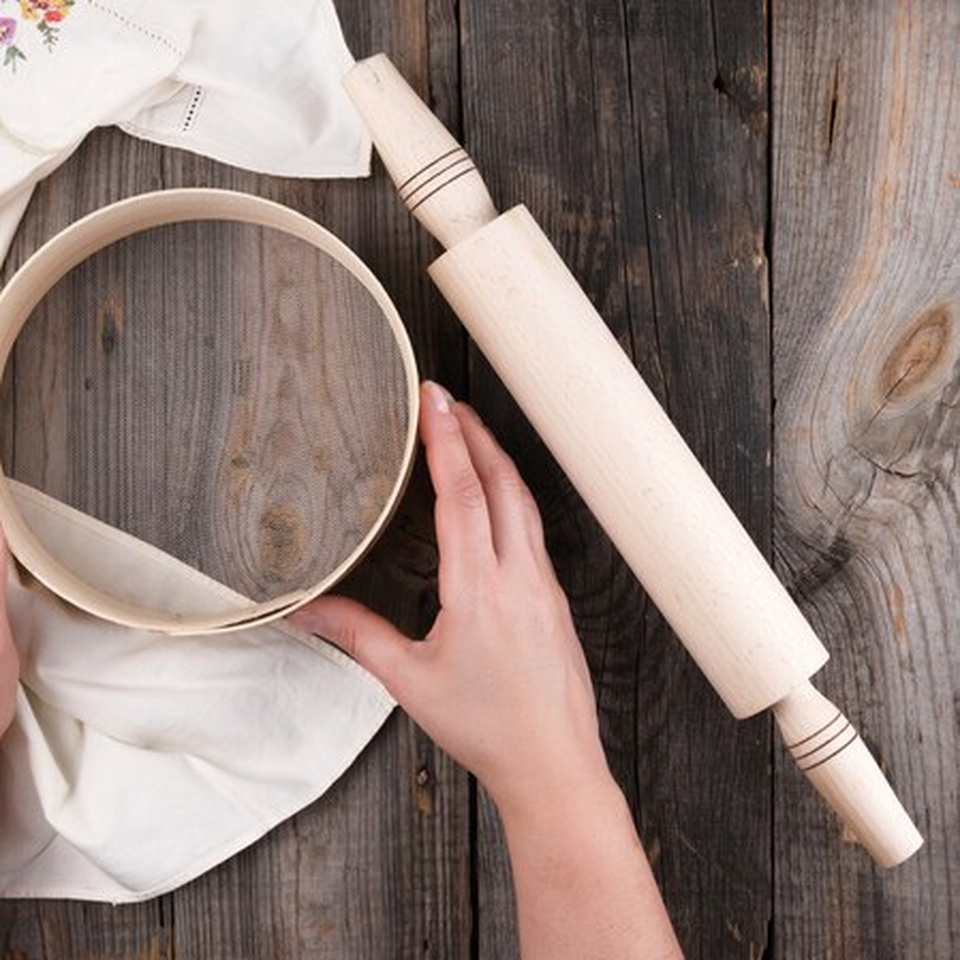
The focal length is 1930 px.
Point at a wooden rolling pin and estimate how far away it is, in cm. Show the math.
Location: (627, 454)
Edge pixels: (358, 69), (903, 858)
Span in the image = √((903 - 358)² + (858 - 69)²) = 959 px
Real span ≈ 39.0 cm
Distance = focal length × real span / span in the image = 1930 × 39.0 / 959 = 78.5 cm
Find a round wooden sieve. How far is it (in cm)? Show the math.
Location: (26, 304)
Edge pixels: (82, 608), (210, 193)
Span in the image = √((210 - 82)² + (608 - 193)²) = 434 px
Real span ≈ 18.7 cm
Distance = focal length × real span / span in the image = 1930 × 18.7 / 434 = 83.2 cm
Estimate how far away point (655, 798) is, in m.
0.887
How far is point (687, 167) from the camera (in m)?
0.890
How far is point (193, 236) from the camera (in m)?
0.856
